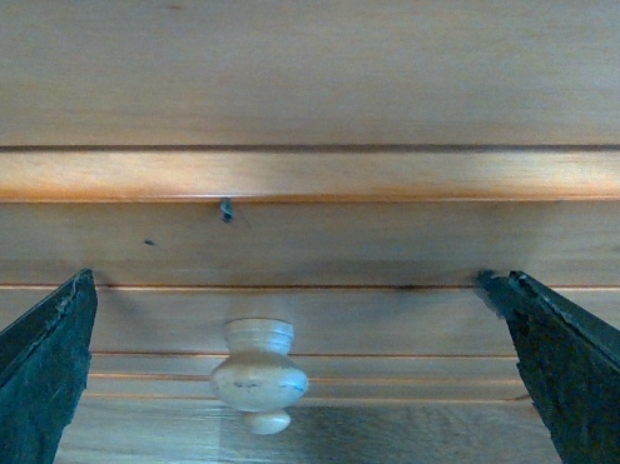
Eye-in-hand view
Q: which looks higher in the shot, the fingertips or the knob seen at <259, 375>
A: the fingertips
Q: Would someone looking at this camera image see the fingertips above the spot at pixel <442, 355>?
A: yes
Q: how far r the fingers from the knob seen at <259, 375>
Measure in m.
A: about 0.027 meters
